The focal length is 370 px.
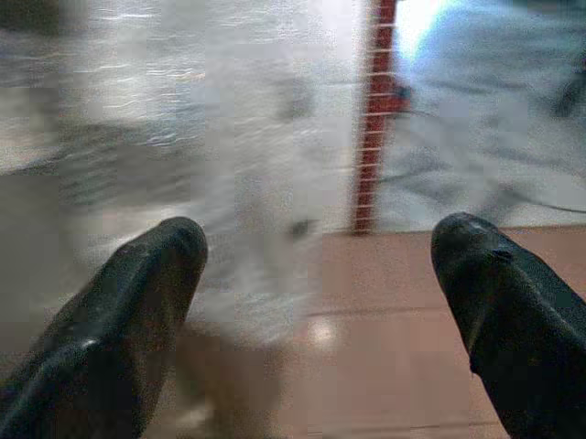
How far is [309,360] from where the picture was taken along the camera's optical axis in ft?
2.91

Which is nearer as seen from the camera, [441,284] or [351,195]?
[441,284]

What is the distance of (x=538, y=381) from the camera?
0.06 metres

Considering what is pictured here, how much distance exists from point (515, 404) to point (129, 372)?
6.8 centimetres

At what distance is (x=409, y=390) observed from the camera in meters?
0.84

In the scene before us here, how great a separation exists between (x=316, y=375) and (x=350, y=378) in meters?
0.08

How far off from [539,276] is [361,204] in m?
0.98

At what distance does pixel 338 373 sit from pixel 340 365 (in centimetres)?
1.8

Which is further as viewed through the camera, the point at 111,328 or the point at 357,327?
the point at 357,327

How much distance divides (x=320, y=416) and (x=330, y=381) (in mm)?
75

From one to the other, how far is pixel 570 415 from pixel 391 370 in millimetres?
880

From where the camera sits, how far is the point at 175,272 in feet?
0.27

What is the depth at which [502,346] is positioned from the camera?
7.1 centimetres

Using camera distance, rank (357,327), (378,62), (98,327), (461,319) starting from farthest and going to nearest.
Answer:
(357,327) > (378,62) > (461,319) > (98,327)

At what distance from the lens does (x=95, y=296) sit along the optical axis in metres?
0.06

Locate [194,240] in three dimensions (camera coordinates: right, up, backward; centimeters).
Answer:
(-2.5, -0.6, -9.8)

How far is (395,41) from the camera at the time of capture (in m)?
0.71

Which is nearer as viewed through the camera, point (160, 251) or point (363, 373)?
point (160, 251)

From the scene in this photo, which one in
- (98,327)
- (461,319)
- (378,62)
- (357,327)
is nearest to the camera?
(98,327)

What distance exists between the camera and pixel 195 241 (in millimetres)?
97

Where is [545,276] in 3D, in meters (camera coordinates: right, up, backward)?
(0.046, -0.011, -0.068)

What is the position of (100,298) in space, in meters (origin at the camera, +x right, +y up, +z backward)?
(-0.032, -0.013, -0.063)

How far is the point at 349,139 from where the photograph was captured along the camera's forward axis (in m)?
0.89
